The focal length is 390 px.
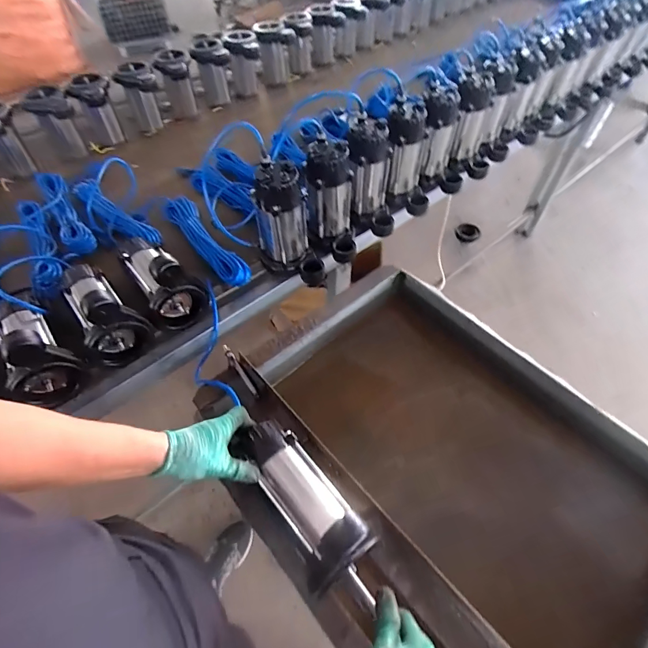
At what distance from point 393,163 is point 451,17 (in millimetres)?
1738

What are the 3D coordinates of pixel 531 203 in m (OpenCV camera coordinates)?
(1.100, -0.636, 2.068)

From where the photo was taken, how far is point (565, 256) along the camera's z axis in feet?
7.172

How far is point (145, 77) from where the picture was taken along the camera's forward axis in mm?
1220

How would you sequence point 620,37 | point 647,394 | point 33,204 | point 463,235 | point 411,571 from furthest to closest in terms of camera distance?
point 463,235 → point 647,394 → point 620,37 → point 33,204 → point 411,571

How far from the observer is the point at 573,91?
1.391 m

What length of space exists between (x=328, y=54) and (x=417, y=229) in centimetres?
86.7

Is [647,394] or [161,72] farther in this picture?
[647,394]

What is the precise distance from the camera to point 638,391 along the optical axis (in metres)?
1.787

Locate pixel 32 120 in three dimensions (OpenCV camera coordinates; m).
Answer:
(-0.887, -0.619, 1.189)

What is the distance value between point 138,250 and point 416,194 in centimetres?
70.9

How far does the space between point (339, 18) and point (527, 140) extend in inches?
36.25

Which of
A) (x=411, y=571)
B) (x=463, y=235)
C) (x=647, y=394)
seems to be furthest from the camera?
(x=463, y=235)

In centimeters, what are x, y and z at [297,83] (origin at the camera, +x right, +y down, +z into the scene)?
(-11.6, -104.3, 169.6)

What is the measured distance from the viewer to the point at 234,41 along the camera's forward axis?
1.361 m

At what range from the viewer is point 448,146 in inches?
42.61

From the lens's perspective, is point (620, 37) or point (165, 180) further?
point (620, 37)

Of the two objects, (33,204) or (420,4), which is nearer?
(33,204)

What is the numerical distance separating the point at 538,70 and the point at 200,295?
3.867 feet

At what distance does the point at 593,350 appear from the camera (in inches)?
75.06

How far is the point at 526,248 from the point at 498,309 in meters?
0.467

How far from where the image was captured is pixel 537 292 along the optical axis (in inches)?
80.65

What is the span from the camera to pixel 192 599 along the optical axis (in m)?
0.419
